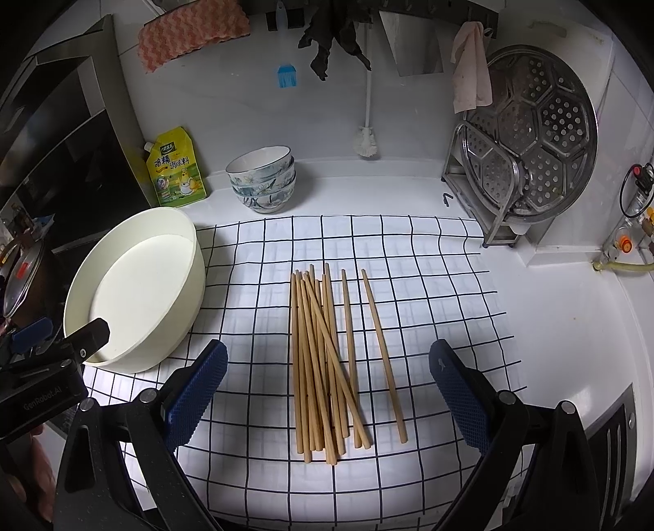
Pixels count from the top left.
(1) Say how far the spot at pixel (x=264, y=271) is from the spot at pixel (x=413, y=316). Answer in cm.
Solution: Around 22.1 cm
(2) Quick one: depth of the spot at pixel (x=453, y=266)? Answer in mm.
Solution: Around 360 mm
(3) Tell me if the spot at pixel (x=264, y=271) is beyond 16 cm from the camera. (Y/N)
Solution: Y
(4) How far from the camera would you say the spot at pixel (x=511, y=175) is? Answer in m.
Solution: Around 0.278 m
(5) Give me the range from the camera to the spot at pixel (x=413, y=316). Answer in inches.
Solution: Around 12.4 in
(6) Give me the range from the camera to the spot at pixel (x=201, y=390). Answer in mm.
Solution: Around 80 mm
